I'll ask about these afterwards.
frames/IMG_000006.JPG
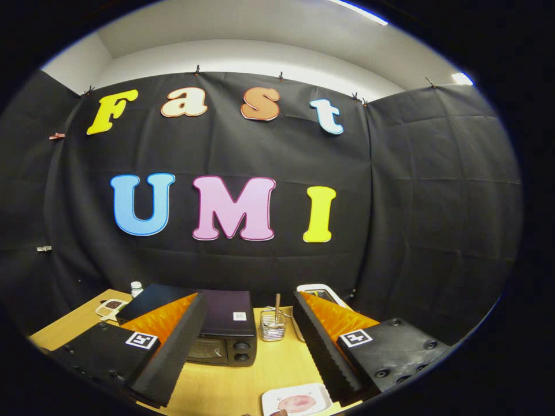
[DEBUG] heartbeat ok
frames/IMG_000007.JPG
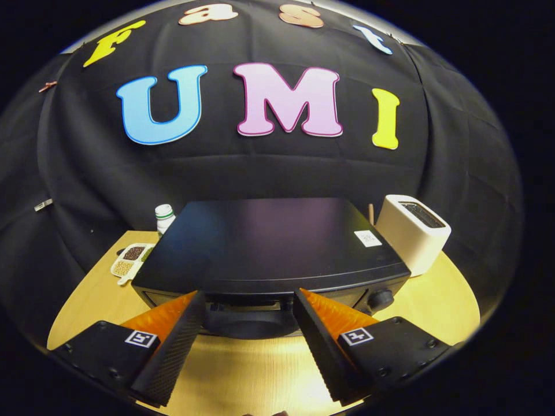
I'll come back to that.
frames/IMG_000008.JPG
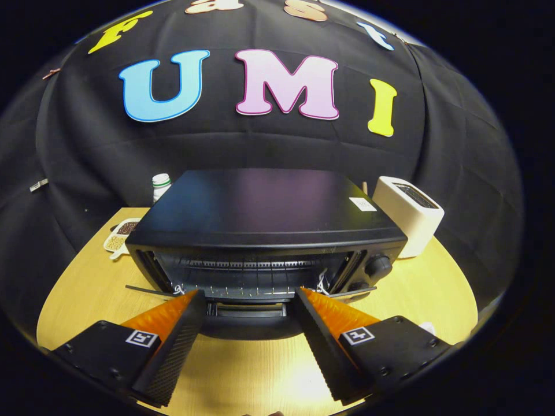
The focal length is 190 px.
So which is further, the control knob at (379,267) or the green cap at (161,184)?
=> the green cap
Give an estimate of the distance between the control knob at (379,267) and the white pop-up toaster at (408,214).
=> 10.5 in
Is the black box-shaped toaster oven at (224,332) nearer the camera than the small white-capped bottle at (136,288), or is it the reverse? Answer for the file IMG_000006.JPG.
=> the black box-shaped toaster oven
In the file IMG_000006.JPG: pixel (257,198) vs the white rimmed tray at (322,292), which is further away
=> pixel (257,198)
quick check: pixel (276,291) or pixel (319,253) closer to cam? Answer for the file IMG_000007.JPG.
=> pixel (276,291)
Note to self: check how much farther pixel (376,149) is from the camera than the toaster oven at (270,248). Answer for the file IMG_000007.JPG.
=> 17.8 in
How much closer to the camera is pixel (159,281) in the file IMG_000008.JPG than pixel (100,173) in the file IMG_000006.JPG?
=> 16.1 in
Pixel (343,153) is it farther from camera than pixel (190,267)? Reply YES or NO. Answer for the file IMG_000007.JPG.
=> YES
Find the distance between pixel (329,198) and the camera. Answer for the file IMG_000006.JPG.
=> 37.8 in
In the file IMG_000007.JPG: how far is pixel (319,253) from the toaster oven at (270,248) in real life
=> 2.4 in
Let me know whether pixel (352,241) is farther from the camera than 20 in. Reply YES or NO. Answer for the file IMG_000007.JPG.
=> NO
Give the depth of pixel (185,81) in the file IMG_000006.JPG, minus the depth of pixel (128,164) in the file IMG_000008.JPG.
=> 9.3 in
